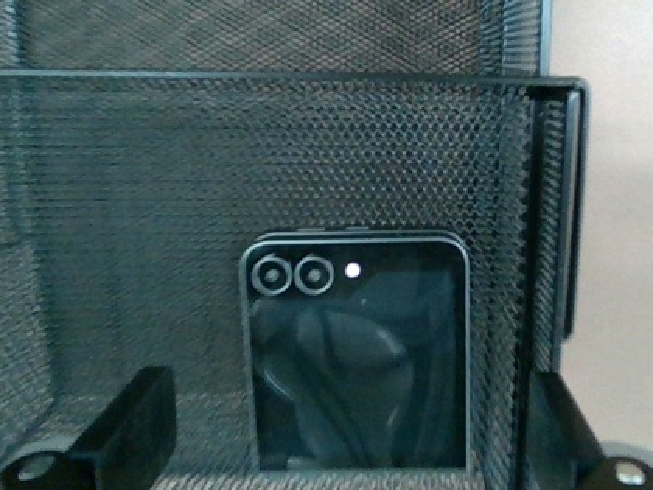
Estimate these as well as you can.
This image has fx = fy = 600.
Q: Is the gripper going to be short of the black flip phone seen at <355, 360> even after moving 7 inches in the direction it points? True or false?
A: false
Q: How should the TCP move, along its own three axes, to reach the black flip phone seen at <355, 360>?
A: 0.3 inches left, then 1.8 inches down, then 4.6 inches forward
